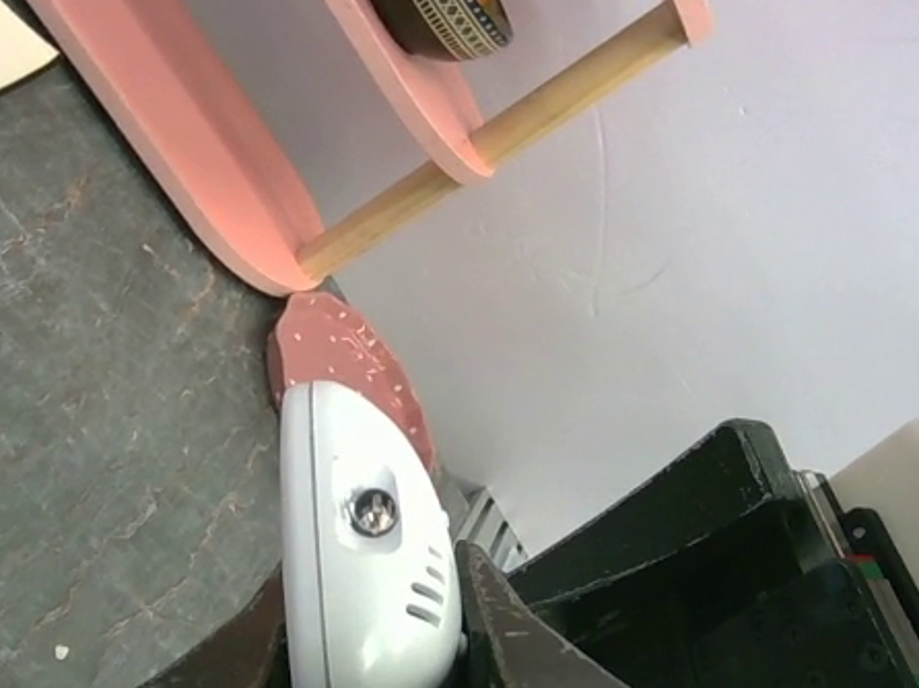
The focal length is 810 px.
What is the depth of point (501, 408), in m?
0.807
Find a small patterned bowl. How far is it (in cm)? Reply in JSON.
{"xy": [427, 7], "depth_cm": 47.5}
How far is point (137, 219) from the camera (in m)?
0.544
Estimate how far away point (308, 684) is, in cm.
8.5
